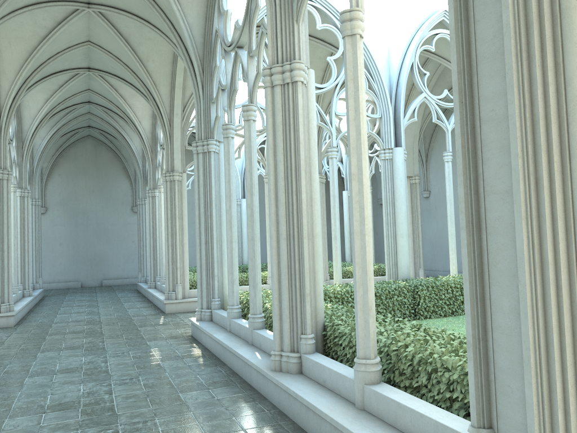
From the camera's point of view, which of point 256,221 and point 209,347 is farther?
point 209,347

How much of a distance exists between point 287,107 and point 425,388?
3.51m

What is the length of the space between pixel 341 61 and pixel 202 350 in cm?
1016

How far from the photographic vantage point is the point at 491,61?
2800mm

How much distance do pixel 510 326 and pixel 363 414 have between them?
2126 mm

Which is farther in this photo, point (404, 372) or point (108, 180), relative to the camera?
point (108, 180)

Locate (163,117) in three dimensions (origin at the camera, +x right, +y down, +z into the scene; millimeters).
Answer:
(-3659, -2886, 14585)

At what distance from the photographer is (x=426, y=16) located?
12977mm

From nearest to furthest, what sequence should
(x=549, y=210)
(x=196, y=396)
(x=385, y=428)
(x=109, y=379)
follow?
(x=549, y=210), (x=385, y=428), (x=196, y=396), (x=109, y=379)

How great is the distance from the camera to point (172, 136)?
1470cm

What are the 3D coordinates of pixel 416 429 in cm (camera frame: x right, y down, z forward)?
(97, 162, 379)

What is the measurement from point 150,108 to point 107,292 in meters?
8.63

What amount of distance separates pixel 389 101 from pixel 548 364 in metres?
10.3

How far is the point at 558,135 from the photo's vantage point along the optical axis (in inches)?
98.1

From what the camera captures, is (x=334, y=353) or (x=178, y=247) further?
(x=178, y=247)

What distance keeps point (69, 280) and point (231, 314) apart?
63.2ft

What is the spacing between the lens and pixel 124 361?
27.4ft

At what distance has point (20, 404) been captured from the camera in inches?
245

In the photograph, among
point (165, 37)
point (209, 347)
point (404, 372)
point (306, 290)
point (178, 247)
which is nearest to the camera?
point (404, 372)

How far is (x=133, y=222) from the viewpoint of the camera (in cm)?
2648

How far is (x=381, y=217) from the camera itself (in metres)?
27.6

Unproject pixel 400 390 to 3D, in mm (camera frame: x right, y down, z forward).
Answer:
(963, 1495, 4282)

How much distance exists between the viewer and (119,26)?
42.0 feet
